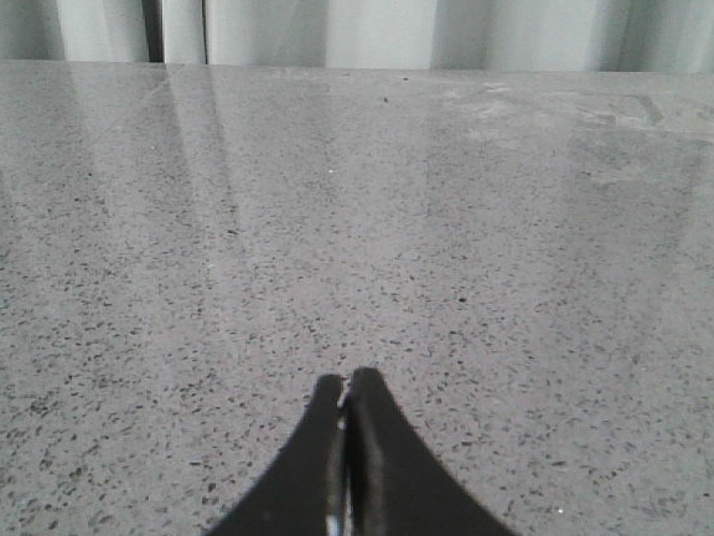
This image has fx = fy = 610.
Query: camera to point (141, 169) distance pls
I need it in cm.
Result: Around 39.1 cm
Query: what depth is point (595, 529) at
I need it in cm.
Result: Around 17.6 cm
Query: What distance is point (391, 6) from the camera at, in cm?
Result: Around 59.9 cm
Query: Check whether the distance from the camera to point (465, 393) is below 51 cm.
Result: Yes
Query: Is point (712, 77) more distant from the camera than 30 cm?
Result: Yes
